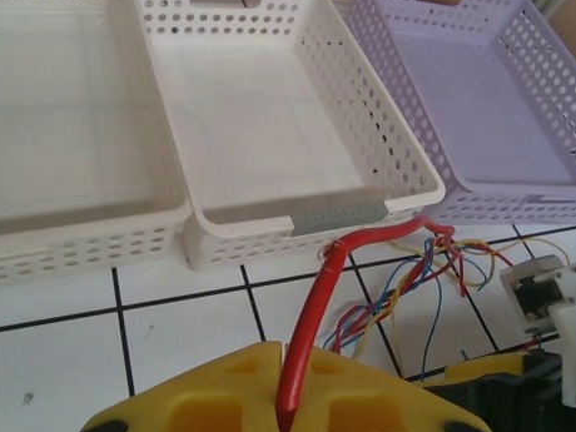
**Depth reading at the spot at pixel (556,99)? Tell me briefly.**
Approximately 0.620 metres.

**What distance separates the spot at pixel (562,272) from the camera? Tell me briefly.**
Maybe 0.279 metres.

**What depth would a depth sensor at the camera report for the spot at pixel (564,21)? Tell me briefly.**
0.808 metres, roughly.

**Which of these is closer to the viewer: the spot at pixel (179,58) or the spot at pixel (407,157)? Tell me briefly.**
The nearer one is the spot at pixel (407,157).

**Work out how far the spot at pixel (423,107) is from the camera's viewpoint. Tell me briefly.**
Roughly 0.459 metres from the viewpoint.

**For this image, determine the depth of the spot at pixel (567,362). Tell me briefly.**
Roughly 0.272 metres.

